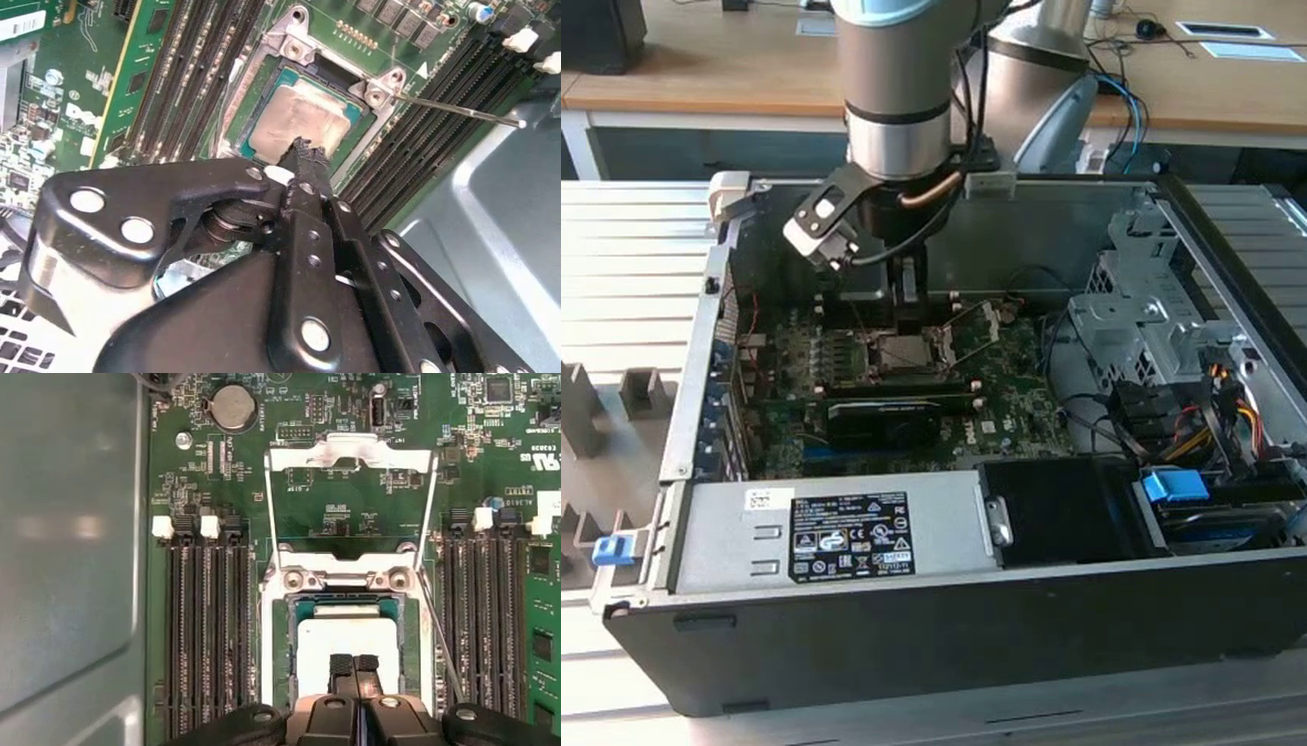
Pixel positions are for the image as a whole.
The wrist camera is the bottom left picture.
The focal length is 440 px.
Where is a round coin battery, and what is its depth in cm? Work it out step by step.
Pixel: (234, 406)
Edges: (216, 388), (250, 428)
Apparent size = √((250 − 216)² + (428 − 388)²) = 52 px
Real size ≈ 2.3 cm
Depth = focal length × real size ÷ apparent size = 440 × 2.3 ÷ 52 = 19.5 cm
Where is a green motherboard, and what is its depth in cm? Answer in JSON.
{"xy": [354, 488], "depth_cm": 20.1}
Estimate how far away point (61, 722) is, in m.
0.140
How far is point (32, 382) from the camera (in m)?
0.130
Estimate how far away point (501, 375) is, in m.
0.203
